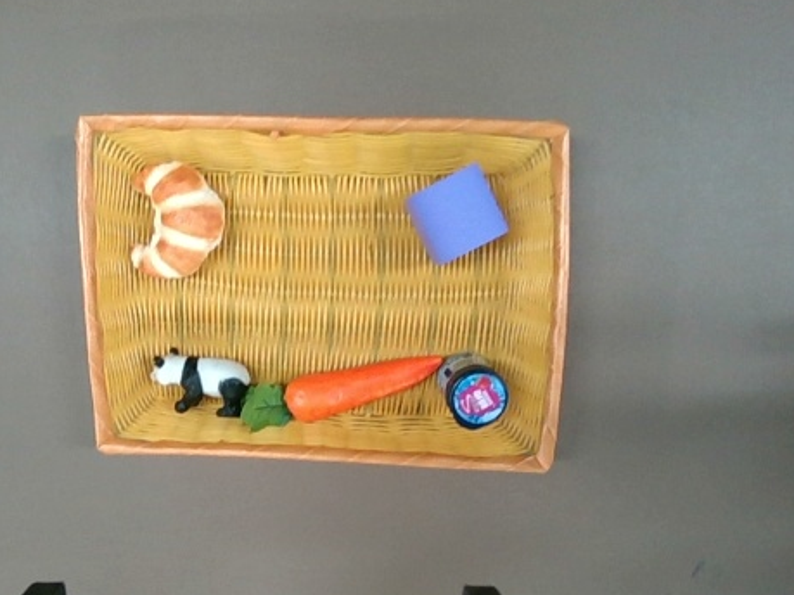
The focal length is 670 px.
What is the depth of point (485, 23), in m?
0.57
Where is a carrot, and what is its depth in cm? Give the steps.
Pixel: (332, 391)
Endpoints: (286, 404), (438, 366)
Size in pixels = sqrt((438 - 286)**2 + (404 - 366)**2) = 157 px
Real size ~ 14.0 cm
Depth = focal length * real size / size in pixels = 670 * 14.0 / 157 = 59.7 cm
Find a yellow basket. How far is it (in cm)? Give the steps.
Pixel: (319, 282)
Endpoints: (85, 289), (565, 296)
Size in pixels = sqrt((565 - 85)**2 + (296 - 289)**2) = 480 px
Real size ~ 40.1 cm
Depth = focal length * real size / size in pixels = 670 * 40.1 / 480 = 56.0 cm
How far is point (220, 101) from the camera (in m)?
0.60
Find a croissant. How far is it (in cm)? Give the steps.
Pixel: (187, 208)
Endpoints: (177, 277), (179, 163)
Size in pixels = sqrt((179 - 177)**2 + (277 - 163)**2) = 114 px
Real size ~ 9.6 cm
Depth = focal length * real size / size in pixels = 670 * 9.6 / 114 = 56.4 cm
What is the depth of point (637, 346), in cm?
60.8
